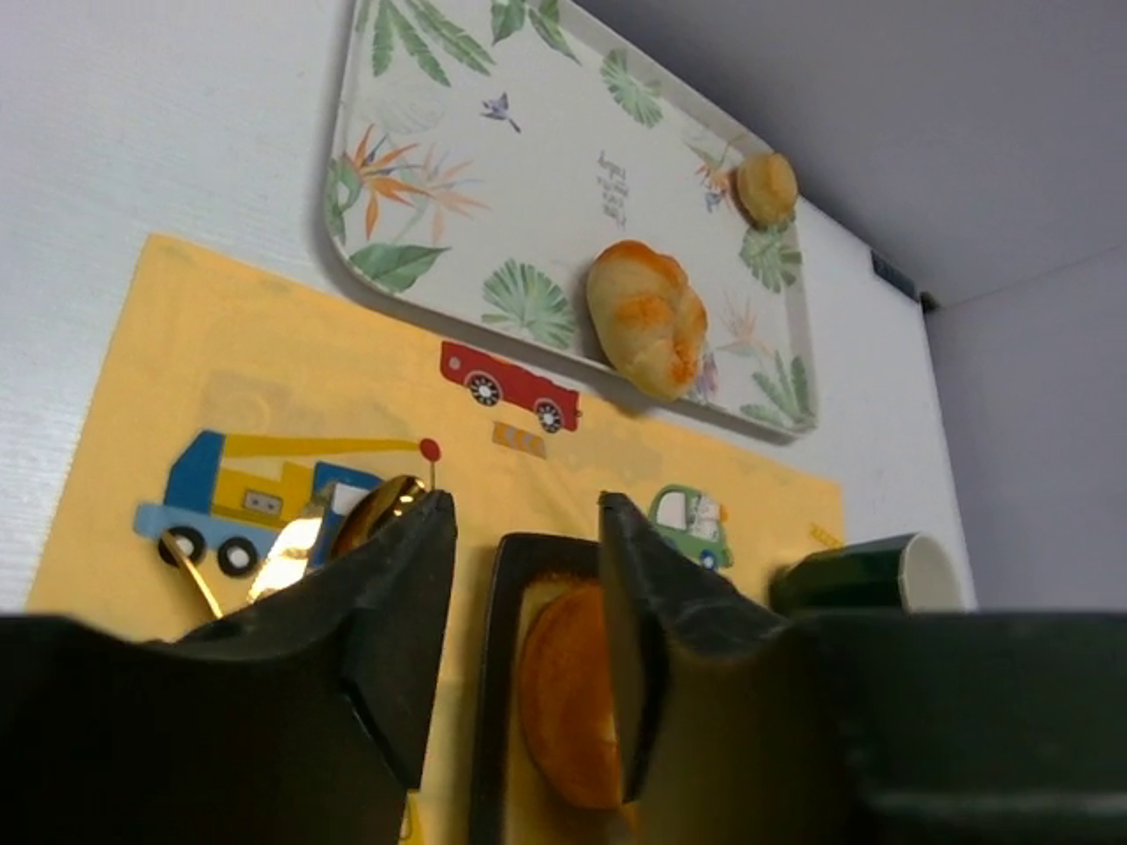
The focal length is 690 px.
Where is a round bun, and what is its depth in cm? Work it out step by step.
Position in the image: (652, 321)
Opposite edges: (609, 249), (687, 389)
Size in pixels = sqrt((687 - 609)^2 + (389 - 249)^2) = 160 px
Actual size ≈ 10.3 cm
Distance = focal length * actual size / size in pixels = 690 * 10.3 / 160 = 44.4 cm
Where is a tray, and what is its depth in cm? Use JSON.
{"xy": [511, 141], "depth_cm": 46.2}
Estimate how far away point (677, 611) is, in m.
0.082
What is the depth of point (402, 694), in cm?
9.8
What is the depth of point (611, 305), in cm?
43.0
